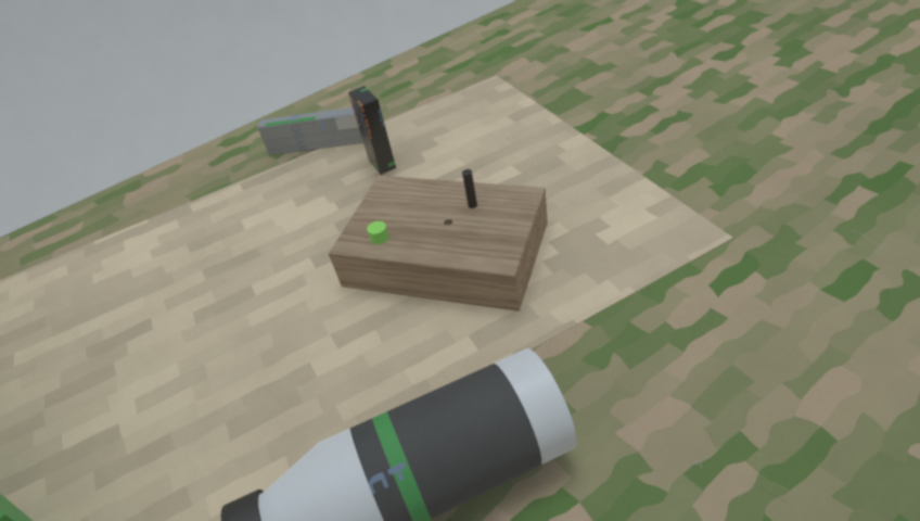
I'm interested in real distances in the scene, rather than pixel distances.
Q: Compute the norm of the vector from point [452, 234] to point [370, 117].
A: 4in
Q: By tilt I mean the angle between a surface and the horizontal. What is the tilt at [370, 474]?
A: 25°
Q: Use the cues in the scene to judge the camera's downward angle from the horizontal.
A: 43°
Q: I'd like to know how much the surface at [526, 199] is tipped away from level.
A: 0°
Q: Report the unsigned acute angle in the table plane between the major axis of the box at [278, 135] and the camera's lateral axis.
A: 0°
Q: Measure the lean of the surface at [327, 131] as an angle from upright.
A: 0°
